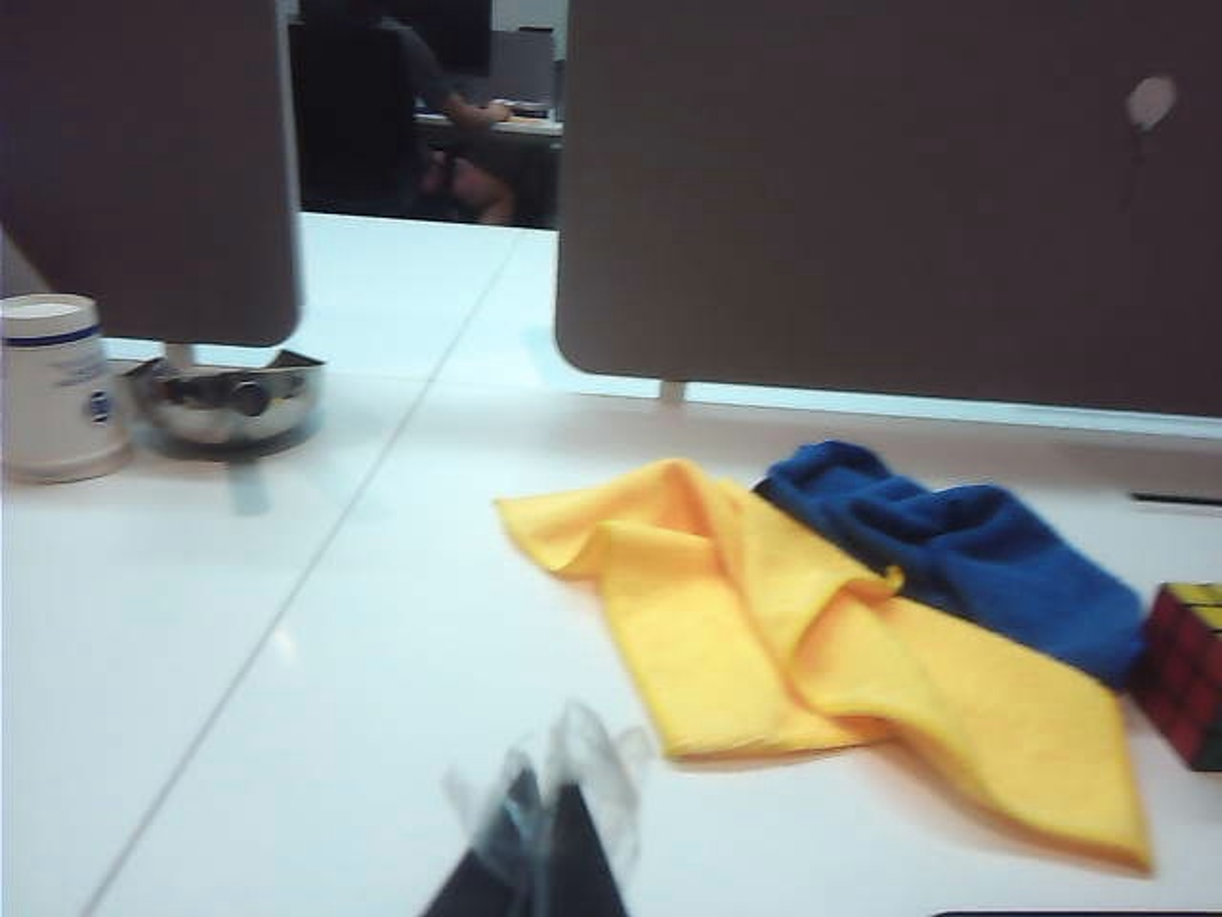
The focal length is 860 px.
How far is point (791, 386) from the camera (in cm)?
70.2
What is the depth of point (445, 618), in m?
0.420
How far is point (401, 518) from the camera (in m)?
0.507
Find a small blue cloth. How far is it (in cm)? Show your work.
Position in the image: (955, 545)
Endpoints: (776, 462), (1143, 625)
Size in the image = √((1143 - 776)² + (625 - 462)²) = 402 px
Real size ≈ 21.7 cm
Distance from the camera = focal length × real size / size in the image = 860 × 21.7 / 402 = 46.4 cm
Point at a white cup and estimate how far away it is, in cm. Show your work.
Position in the image: (58, 388)
Endpoints: (63, 294), (68, 483)
Size in the image = √((68 - 63)² + (483 - 294)²) = 189 px
Real size ≈ 11.3 cm
Distance from the camera = focal length × real size / size in the image = 860 × 11.3 / 189 = 51.4 cm
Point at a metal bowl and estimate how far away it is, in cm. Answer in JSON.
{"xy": [222, 402], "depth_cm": 54.5}
